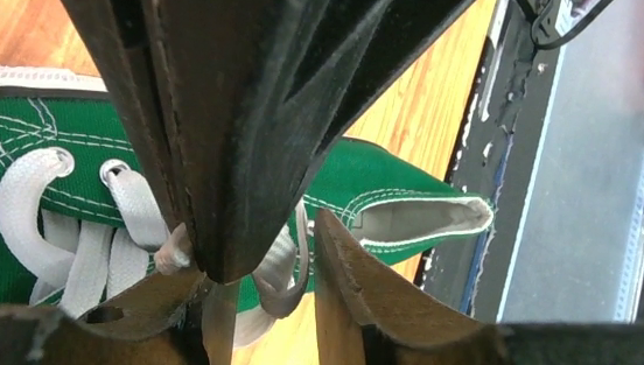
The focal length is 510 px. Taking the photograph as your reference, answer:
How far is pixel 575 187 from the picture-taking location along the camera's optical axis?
546 mm

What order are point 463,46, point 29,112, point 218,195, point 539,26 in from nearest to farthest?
point 218,195 < point 29,112 < point 463,46 < point 539,26

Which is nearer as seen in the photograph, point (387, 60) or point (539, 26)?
point (387, 60)

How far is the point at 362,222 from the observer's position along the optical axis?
0.208 m

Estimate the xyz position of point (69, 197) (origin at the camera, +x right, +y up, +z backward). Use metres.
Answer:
(-0.069, -0.004, -0.133)

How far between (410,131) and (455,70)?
6.8 centimetres

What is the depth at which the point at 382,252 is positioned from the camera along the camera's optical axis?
217 mm

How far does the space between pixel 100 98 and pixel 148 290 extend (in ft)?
0.303

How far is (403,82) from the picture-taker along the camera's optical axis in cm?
31.6

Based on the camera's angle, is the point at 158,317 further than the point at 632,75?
No

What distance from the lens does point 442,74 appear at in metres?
0.348

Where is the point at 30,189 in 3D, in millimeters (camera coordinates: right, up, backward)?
(-74, -2, -123)

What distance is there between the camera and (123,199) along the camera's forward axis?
0.139 m

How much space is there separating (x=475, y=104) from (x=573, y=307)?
1.010 feet

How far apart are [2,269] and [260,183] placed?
9.8 cm

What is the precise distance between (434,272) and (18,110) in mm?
292

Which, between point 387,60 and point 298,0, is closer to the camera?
point 298,0

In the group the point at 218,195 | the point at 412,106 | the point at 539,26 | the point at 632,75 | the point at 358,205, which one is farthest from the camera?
the point at 632,75

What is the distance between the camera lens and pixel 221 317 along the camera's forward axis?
3.54 inches

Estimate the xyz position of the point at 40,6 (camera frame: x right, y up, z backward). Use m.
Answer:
(-0.096, 0.060, -0.161)

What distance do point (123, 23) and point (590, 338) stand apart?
48 millimetres

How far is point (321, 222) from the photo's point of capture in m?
0.131

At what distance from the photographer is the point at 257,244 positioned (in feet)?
0.260
